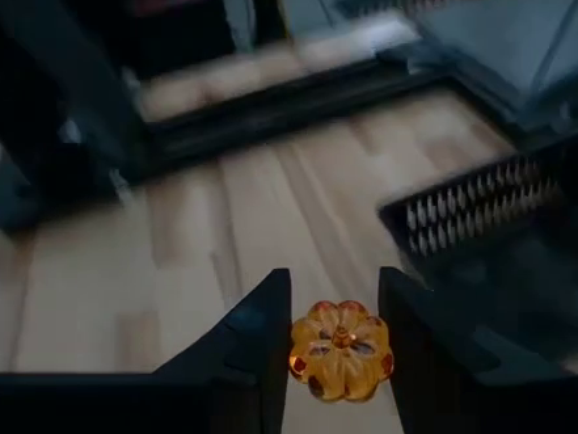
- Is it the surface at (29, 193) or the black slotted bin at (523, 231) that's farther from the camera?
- The surface at (29, 193).
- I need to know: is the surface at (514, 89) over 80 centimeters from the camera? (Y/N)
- N.
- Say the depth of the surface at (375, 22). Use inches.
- ~20.0 inches.
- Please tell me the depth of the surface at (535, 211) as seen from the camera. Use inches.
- ~11.1 inches.
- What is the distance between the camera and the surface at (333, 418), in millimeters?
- ~216 millimeters.
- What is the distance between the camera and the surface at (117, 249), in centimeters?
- ~32.2 centimeters.
